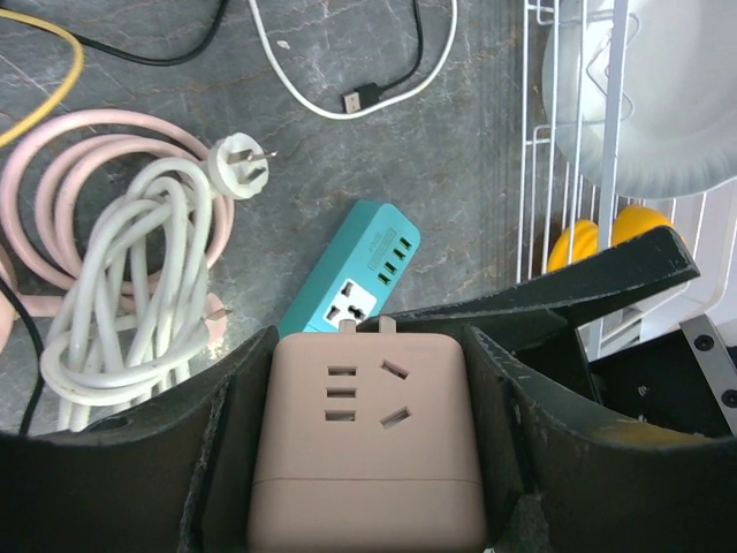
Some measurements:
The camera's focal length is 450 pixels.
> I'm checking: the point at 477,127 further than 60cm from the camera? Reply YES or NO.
NO
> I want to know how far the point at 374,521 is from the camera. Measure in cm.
roughly 9.8cm
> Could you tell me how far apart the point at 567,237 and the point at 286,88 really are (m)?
roughly 0.325m
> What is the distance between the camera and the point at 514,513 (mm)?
roughly 94mm
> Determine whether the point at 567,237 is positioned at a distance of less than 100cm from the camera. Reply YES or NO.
YES
